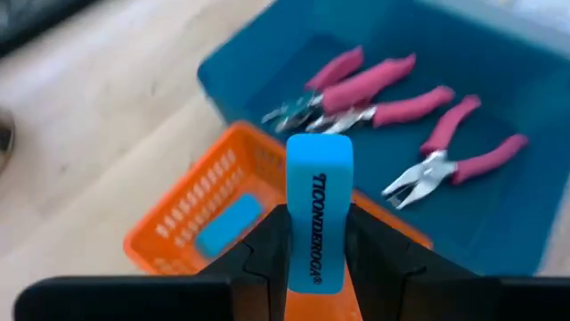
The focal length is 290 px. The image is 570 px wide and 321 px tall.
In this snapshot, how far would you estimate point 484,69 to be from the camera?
0.261m

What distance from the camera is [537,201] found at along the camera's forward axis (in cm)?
19.4

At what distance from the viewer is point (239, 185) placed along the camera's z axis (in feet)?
0.806

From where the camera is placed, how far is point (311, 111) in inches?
10.71

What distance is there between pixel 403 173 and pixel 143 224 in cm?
20.9

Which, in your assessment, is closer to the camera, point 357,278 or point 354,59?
point 357,278

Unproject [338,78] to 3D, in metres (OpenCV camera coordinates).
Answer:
(0.052, -0.086, 0.289)

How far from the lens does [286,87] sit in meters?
0.297

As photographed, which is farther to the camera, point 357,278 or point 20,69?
point 20,69

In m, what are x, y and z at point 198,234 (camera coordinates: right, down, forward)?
(-0.068, 0.054, 0.221)

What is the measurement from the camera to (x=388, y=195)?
0.240 metres

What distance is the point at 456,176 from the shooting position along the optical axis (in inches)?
9.49

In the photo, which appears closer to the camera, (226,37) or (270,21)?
(270,21)

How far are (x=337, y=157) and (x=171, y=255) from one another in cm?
17.0

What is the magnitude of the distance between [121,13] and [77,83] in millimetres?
110

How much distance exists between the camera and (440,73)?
28.7 cm

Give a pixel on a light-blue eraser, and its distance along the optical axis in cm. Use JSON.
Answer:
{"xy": [317, 211], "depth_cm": 9.2}

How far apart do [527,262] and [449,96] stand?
0.535 feet
